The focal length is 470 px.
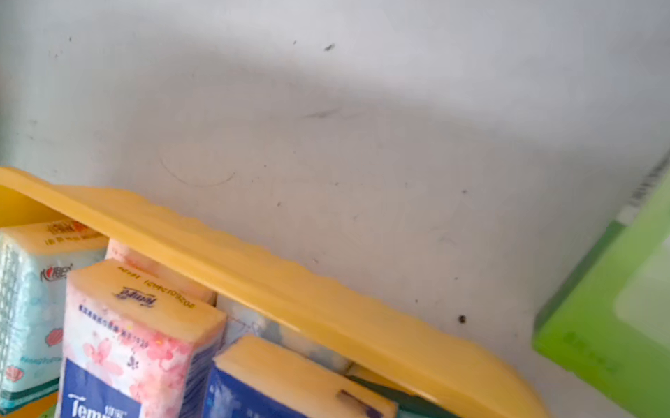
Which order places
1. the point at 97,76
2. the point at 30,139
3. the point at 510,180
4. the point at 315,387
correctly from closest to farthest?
the point at 315,387 → the point at 510,180 → the point at 97,76 → the point at 30,139

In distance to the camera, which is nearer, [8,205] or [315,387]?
[315,387]

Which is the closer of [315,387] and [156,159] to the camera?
[315,387]

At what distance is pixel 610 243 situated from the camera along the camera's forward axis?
0.12 meters

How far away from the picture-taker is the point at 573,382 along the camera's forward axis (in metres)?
0.15

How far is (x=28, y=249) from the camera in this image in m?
0.16

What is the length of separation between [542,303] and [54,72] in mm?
226

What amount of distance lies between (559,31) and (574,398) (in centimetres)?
10.1

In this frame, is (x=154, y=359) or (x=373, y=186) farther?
(x=373, y=186)

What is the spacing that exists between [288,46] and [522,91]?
78mm

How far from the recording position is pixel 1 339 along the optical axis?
0.17m

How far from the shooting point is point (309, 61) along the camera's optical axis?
17.0 centimetres

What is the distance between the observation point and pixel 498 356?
15.6cm

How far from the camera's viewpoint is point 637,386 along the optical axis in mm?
120

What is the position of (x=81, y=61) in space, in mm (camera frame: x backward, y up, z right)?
(-209, 63, -117)

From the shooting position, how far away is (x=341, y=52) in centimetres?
16.6

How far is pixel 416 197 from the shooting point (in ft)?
0.53

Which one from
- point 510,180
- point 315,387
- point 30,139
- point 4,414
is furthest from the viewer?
point 30,139

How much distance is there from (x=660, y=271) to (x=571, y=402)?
0.05 m

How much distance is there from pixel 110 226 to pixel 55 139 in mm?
121

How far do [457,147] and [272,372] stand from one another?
0.09 meters

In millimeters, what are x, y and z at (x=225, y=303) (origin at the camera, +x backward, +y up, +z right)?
(-157, -31, -38)

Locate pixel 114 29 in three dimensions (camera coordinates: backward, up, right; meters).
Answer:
(-0.200, 0.072, -0.096)
